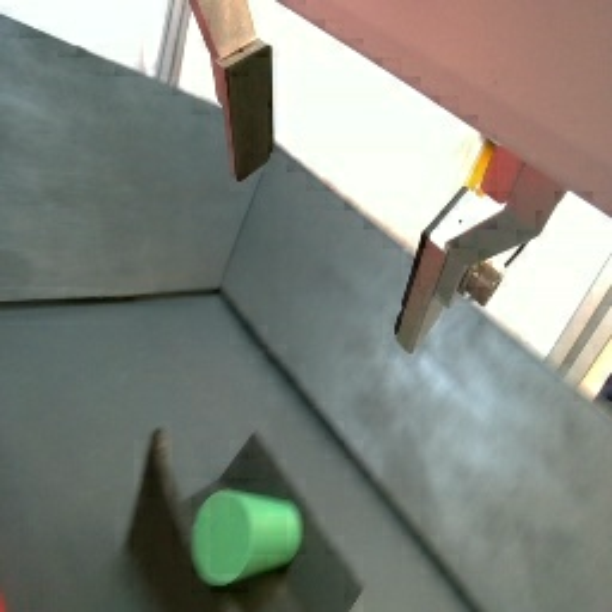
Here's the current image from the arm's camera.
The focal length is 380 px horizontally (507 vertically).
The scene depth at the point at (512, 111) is 0.062m.
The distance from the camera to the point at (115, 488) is 0.266m.
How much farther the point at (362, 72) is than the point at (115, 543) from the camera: 0.363m.
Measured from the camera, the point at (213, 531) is 0.188m away.
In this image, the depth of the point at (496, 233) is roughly 0.095m.
